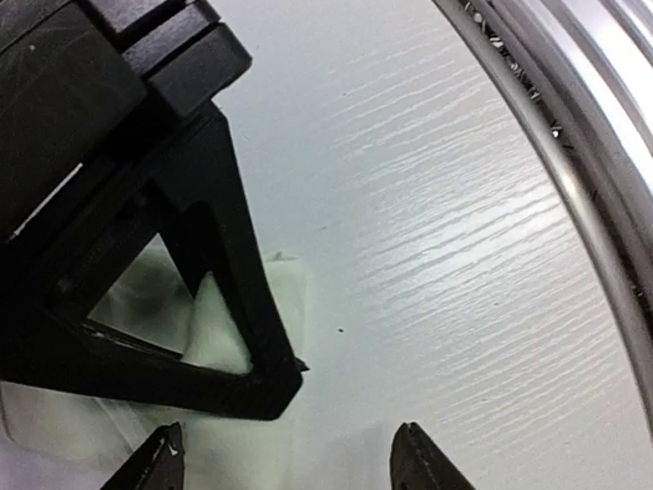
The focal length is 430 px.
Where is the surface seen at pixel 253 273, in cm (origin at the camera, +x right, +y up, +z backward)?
(-1.6, -0.7, -9.5)

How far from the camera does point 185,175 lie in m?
0.07

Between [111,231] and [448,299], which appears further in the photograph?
[448,299]

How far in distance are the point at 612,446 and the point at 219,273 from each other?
141mm

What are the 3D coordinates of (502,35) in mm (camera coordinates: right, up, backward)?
(73, 83, -147)

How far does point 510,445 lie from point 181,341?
4.43 inches

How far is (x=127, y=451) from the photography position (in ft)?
0.41

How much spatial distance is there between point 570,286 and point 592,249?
16 mm

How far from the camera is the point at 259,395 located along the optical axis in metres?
0.11

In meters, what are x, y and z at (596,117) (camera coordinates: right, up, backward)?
(0.100, 0.045, -0.130)

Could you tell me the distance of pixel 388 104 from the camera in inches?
5.74

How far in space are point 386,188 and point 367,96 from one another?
3.6 cm

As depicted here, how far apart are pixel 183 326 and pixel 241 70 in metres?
0.09

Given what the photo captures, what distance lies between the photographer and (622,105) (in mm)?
126

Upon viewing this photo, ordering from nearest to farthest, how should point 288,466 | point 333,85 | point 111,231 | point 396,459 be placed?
point 111,231 → point 396,459 → point 288,466 → point 333,85

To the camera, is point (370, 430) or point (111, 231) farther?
point (370, 430)

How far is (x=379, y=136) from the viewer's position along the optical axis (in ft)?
0.47

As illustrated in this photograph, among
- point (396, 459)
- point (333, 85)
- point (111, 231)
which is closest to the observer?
point (111, 231)

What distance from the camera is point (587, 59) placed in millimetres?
131

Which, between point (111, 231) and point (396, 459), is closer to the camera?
point (111, 231)

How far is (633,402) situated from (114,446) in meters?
0.18

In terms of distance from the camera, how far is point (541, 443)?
11.7cm

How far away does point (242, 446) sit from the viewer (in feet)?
0.38
